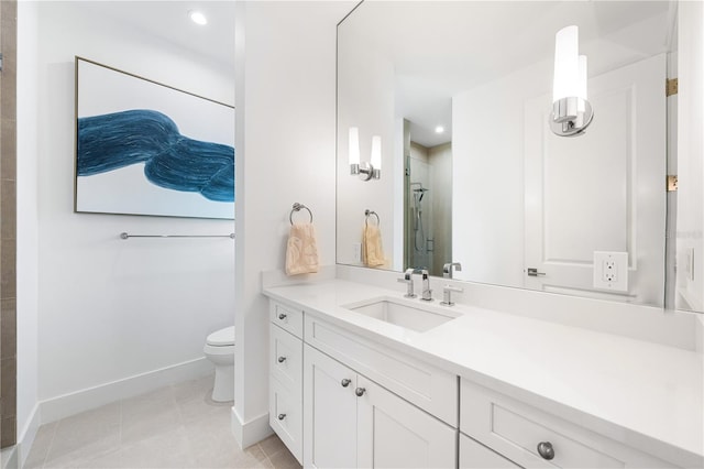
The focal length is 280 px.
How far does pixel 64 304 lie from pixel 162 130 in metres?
1.29

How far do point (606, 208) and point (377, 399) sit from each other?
0.96 meters

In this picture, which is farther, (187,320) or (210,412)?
(187,320)

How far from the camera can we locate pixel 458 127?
131 cm

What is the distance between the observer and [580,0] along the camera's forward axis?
964 mm

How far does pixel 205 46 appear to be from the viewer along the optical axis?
7.09ft

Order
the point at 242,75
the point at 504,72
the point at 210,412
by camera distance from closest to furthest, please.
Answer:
the point at 504,72, the point at 242,75, the point at 210,412

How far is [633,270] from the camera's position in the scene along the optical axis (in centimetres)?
87

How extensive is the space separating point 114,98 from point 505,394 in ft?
8.56

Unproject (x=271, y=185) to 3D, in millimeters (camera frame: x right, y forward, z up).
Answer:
(-455, 1571, 275)

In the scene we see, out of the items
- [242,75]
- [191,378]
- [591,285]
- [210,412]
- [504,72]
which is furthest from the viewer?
[191,378]

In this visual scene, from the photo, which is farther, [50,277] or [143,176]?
[143,176]

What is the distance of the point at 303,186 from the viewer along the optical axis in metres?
1.72

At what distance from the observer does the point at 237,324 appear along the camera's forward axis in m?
1.55

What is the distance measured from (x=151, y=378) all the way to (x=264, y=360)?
1.13 metres

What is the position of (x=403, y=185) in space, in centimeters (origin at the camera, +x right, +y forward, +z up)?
(29, 160, 28)

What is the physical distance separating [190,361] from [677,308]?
2.71 metres

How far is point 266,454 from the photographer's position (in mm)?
1428

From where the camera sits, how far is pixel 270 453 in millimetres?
1434

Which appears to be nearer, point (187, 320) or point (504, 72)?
point (504, 72)

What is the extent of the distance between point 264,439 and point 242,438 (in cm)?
13

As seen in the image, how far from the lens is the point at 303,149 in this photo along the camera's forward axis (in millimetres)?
1715

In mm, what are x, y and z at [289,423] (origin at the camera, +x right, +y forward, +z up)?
(-292, 1312, -886)
